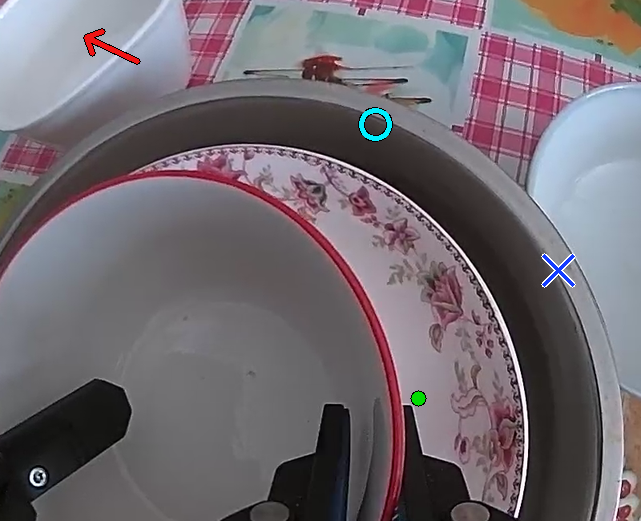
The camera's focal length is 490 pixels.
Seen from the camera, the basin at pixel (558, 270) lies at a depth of twelve centimetres.
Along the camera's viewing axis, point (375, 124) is fifteen centimetres out.
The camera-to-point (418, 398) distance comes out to fifteen centimetres.
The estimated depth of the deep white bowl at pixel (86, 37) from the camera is twenty-four centimetres.
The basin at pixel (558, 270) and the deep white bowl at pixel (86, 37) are twenty-seven centimetres apart.
